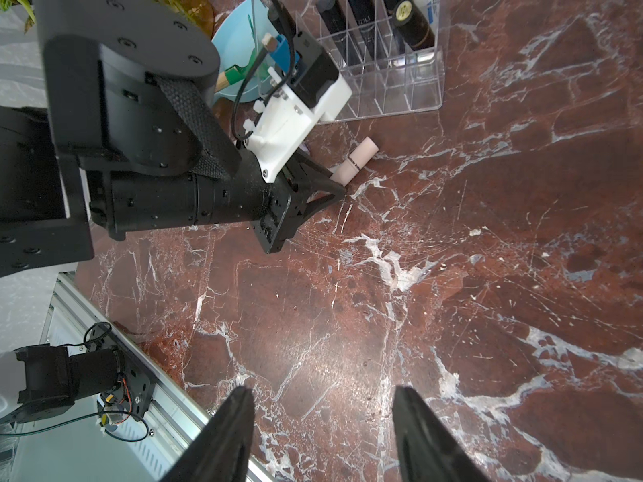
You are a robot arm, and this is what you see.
distance camera point 616,76
A rough figure will do. Don't use digits.
twenty-one centimetres
distance camera point 391,315
A rough figure will do. Don't use digits.
twenty-seven centimetres
distance camera point 324,18
A rough figure will do. Don't use digits.
twenty-seven centimetres
distance camera point 563,18
A rough figure will do. Don't use digits.
twenty-three centimetres
distance camera point 415,16
A rough figure will do. Don't use digits.
twenty-one centimetres
distance camera point 507,456
A rough figure will do. Don't use digits.
twenty-two centimetres
depth from camera for point 184,44
A rough figure will do. Don't use digits.
fourteen centimetres
Find the real distance, not the image one, between point 391,315 and point 507,456. A rough figure will do. Don't use digits.
thirteen centimetres
